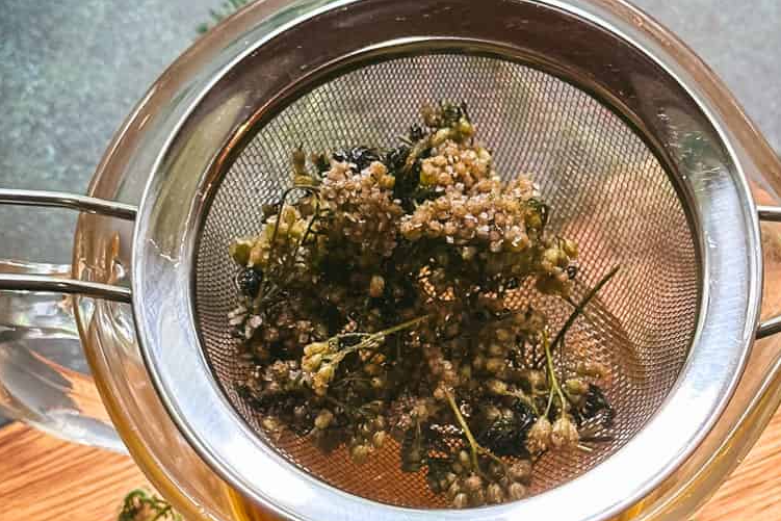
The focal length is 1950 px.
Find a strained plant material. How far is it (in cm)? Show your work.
Pixel: (420, 313)
Edge pixels: (285, 189), (570, 447)
Size in pixels = sqrt((570 - 285)^2 + (447 - 189)^2) = 384 px
Real size: about 5.5 cm
Depth = focal length * real size / size in pixels = 1950 * 5.5 / 384 = 27.9 cm
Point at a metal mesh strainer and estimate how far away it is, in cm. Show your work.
Pixel: (580, 209)
Edge pixels: (213, 194), (696, 269)
Size in pixels = sqrt((696 - 213)^2 + (269 - 194)^2) = 489 px
Real size: about 7.6 cm
Depth = focal length * real size / size in pixels = 1950 * 7.6 / 489 = 30.3 cm
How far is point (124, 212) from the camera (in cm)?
27.7
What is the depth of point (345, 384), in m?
0.279
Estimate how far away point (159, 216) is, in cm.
27.9
